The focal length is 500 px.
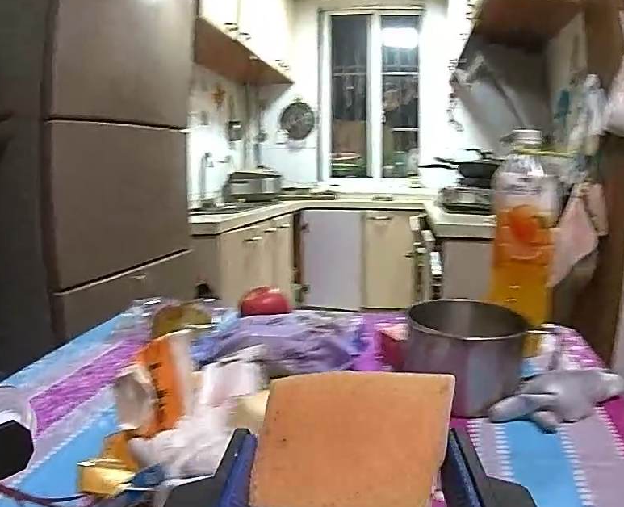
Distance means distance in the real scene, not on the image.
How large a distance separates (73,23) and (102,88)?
0.567 ft

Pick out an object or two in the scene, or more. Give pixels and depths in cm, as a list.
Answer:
- orange sponge block (354, 458): 10.2 cm

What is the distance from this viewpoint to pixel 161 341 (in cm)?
42.0

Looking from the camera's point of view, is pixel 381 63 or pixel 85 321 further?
pixel 381 63

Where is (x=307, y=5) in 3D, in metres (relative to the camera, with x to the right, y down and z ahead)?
(-0.069, -1.951, 3.554)

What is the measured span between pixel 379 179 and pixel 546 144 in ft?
5.58

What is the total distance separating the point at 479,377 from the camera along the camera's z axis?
0.45m

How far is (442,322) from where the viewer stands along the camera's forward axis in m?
0.57

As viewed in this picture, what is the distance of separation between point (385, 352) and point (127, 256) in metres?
0.77

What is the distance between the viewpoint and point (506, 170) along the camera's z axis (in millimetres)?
608

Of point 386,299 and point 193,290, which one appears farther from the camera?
point 386,299

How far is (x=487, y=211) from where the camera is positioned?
2176mm

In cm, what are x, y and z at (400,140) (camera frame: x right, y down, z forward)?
(66.6, -87.3, 371.4)

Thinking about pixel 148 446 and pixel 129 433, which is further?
pixel 129 433

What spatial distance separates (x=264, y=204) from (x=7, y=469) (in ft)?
9.90

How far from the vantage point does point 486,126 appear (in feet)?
10.07

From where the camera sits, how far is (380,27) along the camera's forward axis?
3571 millimetres

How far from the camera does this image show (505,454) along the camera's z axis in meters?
0.39
